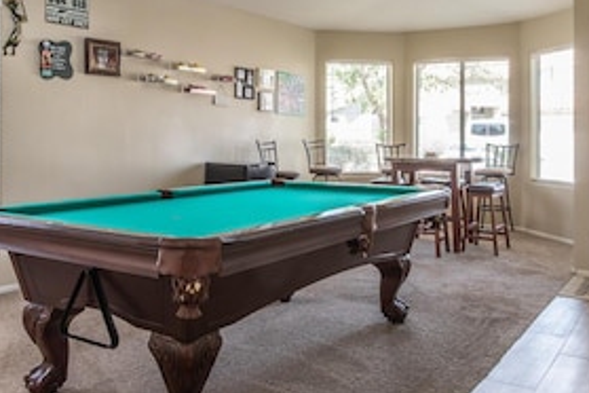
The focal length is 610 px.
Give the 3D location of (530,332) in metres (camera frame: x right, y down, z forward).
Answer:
(1.31, 0.74, 3.58)

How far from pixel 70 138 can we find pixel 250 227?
288 cm

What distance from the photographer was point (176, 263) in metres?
1.87

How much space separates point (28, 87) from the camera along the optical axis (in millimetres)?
4190

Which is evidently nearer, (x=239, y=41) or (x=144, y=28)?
(x=144, y=28)

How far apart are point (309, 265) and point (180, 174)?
3.16 m

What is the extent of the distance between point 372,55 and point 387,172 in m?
1.53

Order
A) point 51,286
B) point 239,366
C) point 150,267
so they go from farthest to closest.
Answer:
point 239,366 → point 51,286 → point 150,267

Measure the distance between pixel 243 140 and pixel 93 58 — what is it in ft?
7.04

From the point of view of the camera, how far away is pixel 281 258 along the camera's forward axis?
2.26 meters

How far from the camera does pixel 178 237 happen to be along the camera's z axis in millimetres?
1883

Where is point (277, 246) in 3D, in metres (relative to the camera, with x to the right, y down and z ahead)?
(-0.07, 0.17, 2.21)

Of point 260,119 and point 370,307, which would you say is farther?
point 260,119

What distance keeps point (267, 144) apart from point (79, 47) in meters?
2.63

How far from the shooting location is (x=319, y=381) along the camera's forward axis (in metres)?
2.86

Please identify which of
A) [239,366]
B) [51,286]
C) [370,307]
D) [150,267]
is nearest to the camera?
[150,267]

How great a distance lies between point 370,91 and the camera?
7750 mm

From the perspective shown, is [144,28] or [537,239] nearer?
[144,28]

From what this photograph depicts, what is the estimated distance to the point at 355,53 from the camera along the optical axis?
299 inches

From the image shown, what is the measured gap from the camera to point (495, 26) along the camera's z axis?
710 centimetres

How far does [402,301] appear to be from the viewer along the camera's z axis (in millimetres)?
4039

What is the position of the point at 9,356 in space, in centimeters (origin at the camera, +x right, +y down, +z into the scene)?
(-143, 78, 309)

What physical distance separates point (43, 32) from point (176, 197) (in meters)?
1.92
